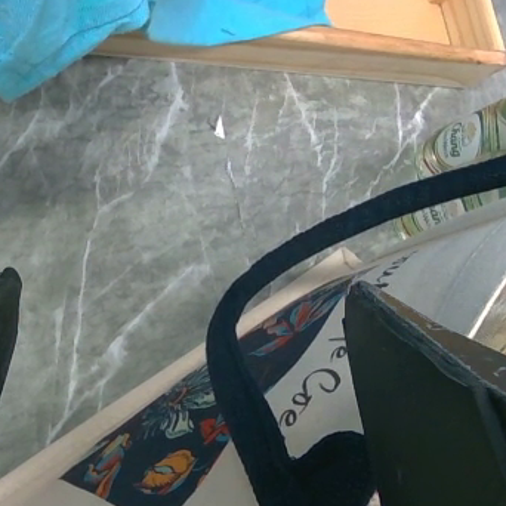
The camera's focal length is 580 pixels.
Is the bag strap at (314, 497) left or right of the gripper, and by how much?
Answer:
right by 3.4 centimetres
